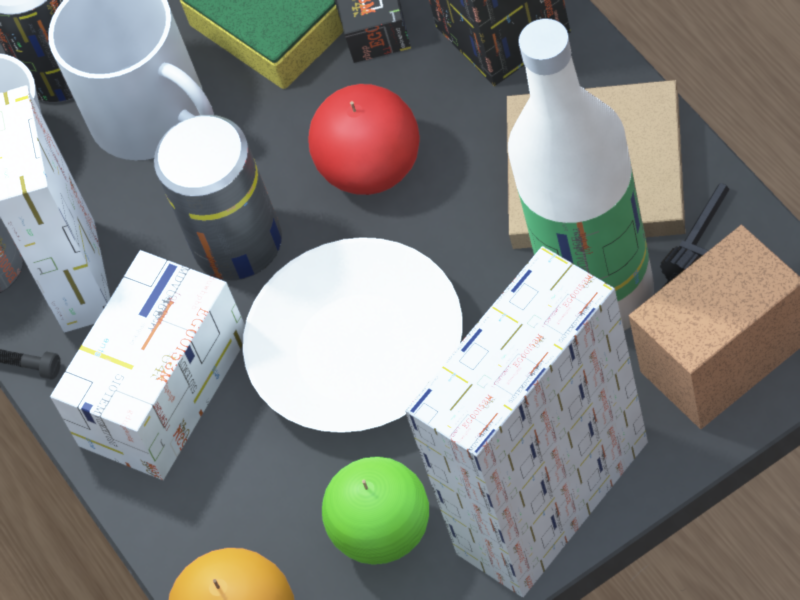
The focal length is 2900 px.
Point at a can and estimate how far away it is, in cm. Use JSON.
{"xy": [218, 197], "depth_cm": 198.4}
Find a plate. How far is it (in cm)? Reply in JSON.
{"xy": [350, 333], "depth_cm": 203.4}
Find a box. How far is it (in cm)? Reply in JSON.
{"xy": [150, 364], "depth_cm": 196.7}
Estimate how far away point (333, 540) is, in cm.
191.5
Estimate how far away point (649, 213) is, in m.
2.022
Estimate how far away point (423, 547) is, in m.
1.944
